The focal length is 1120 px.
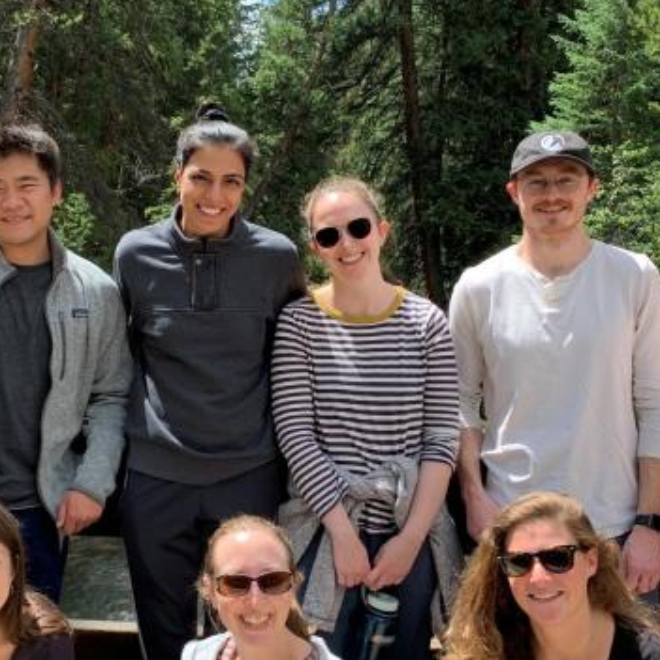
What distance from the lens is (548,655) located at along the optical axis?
2629 mm

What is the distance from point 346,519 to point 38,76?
1590cm

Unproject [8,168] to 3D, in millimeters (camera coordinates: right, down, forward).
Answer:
(-872, -438, 3001)

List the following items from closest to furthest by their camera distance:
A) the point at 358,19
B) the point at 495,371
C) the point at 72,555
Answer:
the point at 495,371, the point at 72,555, the point at 358,19

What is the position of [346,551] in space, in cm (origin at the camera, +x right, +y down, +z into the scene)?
(4, 57, 286)

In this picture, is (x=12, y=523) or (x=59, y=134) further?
(x=59, y=134)

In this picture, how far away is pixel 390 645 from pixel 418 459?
49 cm

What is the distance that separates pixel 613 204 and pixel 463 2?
6560 millimetres

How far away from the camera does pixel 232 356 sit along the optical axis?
9.93 feet

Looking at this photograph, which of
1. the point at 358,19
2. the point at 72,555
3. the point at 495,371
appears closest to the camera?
the point at 495,371

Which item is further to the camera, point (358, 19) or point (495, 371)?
point (358, 19)

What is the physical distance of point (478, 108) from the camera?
22.0m

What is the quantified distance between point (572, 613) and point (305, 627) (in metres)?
0.62

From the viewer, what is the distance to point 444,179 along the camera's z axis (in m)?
21.6

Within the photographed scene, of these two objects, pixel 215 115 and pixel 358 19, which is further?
pixel 358 19

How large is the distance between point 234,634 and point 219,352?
0.81 meters

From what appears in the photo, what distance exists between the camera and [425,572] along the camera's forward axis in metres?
2.95

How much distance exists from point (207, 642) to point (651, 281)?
151 centimetres

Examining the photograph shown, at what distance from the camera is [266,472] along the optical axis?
3.04 m

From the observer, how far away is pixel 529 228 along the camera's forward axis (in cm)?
313

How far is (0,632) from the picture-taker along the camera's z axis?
267 cm

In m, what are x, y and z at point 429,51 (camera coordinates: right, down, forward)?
(2.08, -5.82, 23.59)

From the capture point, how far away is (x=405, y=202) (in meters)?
23.3
